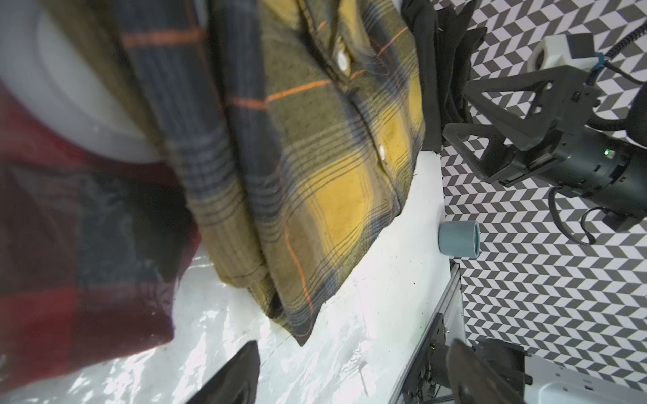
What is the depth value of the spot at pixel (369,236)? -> 197mm.
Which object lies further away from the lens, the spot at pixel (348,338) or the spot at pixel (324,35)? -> The spot at pixel (348,338).
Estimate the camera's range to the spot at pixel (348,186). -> 157mm.
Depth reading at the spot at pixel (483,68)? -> 479mm.
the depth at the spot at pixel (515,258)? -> 558mm.
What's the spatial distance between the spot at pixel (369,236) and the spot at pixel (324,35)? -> 143mm.
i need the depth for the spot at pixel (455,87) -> 415mm.
